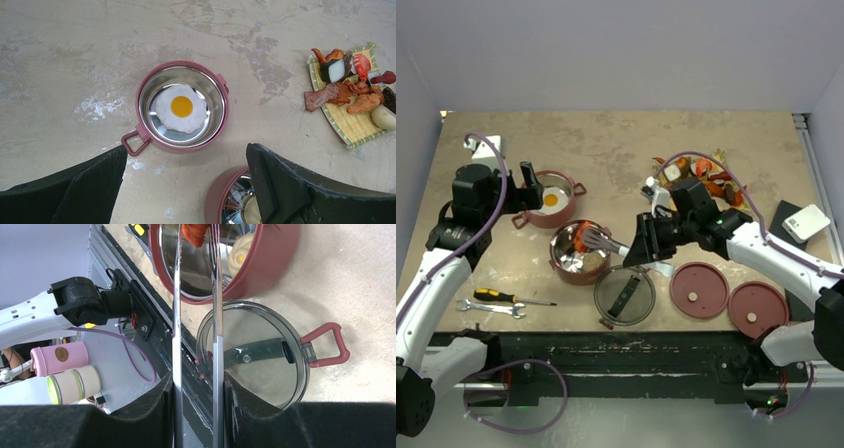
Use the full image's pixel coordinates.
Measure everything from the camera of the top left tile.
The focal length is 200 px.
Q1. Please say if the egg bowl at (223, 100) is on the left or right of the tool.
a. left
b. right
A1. b.

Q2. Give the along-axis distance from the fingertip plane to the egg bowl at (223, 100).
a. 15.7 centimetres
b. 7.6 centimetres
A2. a.

